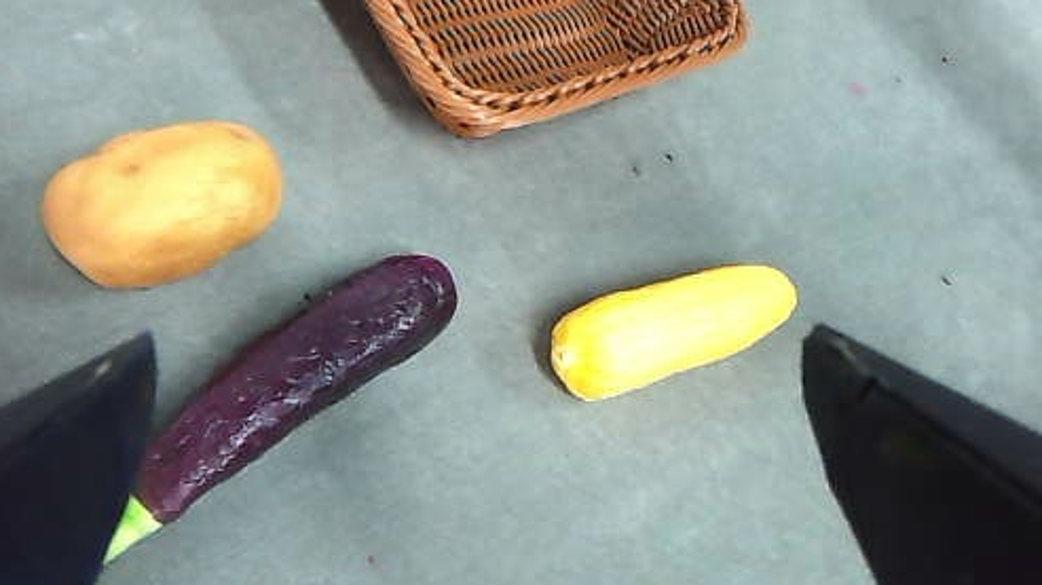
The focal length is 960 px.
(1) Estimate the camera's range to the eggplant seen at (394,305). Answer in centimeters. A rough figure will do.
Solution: 38 centimeters
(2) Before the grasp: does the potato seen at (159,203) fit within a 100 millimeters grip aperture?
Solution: Yes
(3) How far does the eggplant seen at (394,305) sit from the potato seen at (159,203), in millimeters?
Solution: 97 millimeters
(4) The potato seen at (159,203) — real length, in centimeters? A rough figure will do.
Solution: 9 centimeters
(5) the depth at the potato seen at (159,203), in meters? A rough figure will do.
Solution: 0.36 meters
